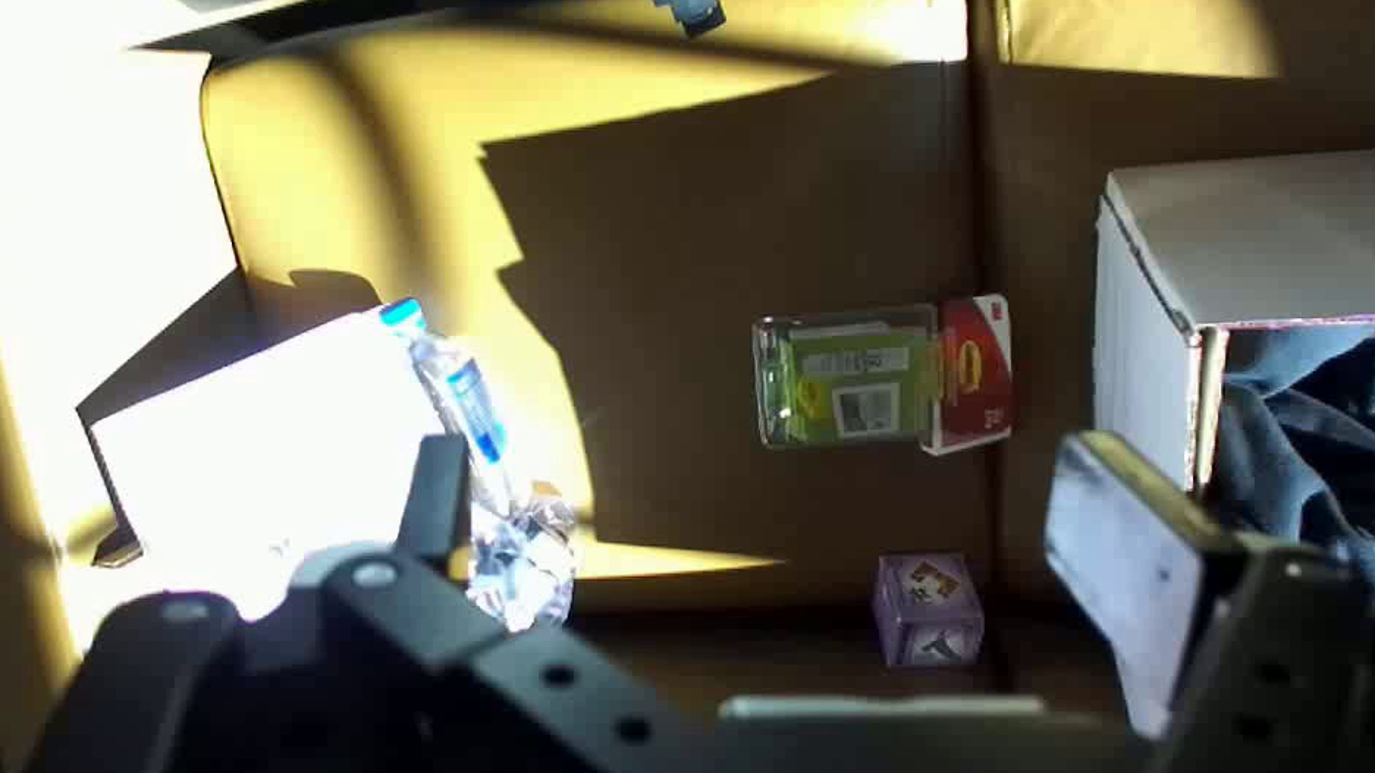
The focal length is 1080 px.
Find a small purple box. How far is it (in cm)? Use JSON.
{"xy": [929, 610], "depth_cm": 79.6}
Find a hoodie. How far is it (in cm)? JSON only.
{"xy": [1339, 458], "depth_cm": 51.3}
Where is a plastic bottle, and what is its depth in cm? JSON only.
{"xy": [467, 401], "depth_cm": 80.6}
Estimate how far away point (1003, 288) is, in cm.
75.9
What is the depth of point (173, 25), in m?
0.54
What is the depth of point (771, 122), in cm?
74.1
